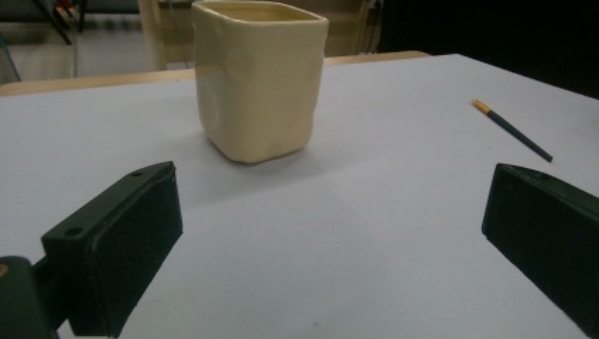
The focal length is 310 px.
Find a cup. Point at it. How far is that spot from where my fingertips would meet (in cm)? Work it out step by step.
Where the fingertips would meet: pixel (326, 174), depth ~ 11.2 cm
Cup: pixel (257, 78), depth ~ 20.6 cm
Ahead = object depth - fingertip depth = 20.6 - 11.2 = 9.4 cm
Right of the fingertips ~ -3.8 cm
Down from the fingertips ~ -6.3 cm
Distance = sqrt(ahead**2 + right**2 + down**2) = sqrt(9.4**2 + (-3.8)**2 + (-6.3)**2) = 11.9 cm
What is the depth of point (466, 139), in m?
0.341
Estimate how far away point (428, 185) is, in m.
0.260
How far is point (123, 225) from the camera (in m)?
0.065
